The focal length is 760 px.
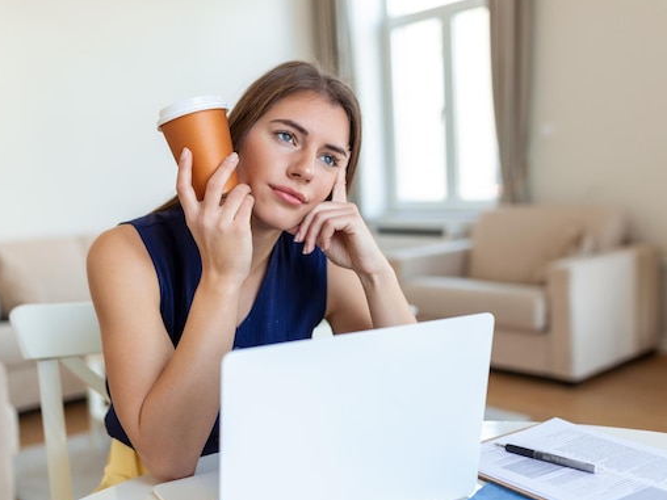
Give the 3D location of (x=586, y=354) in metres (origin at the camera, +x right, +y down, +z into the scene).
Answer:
(1.18, 0.49, 3.60)

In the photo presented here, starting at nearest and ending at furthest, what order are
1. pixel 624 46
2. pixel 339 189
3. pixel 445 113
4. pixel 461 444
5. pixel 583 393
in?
pixel 461 444 < pixel 339 189 < pixel 583 393 < pixel 624 46 < pixel 445 113

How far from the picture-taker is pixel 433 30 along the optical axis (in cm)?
547

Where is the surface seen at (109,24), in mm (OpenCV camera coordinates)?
(-1460, -1473, 4943)

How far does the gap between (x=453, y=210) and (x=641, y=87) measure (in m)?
1.65

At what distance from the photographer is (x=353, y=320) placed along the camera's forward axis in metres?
1.30

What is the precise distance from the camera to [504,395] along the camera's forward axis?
352 cm

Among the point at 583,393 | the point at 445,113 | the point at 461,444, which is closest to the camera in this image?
the point at 461,444

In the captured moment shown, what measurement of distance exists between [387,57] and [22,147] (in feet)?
8.99

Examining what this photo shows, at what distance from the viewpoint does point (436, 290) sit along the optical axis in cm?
407

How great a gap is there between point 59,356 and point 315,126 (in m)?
0.60

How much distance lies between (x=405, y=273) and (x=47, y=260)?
203cm

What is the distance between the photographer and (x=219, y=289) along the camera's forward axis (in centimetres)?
95

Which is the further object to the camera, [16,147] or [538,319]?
[16,147]

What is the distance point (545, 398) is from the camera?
345 cm

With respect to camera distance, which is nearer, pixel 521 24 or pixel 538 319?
pixel 538 319

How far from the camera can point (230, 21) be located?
5.54 m

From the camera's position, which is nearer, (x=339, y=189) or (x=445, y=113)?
(x=339, y=189)

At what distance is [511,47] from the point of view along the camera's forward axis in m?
4.63

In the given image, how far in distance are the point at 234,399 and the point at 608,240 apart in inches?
148

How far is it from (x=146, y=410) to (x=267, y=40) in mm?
5152

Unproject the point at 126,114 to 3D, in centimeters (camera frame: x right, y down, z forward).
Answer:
(-137, -90, 503)

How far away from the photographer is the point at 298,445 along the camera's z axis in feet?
2.25
